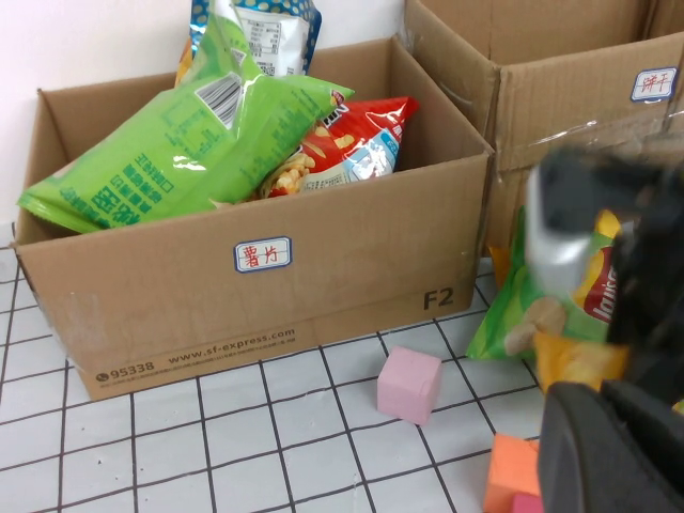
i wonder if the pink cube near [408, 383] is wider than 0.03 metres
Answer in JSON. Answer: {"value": true}
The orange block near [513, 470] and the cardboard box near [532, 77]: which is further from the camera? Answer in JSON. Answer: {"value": "cardboard box"}
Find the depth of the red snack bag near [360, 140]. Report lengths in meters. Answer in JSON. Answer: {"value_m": 0.524}
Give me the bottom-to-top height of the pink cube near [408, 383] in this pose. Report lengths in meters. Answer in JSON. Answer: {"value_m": 0.035}
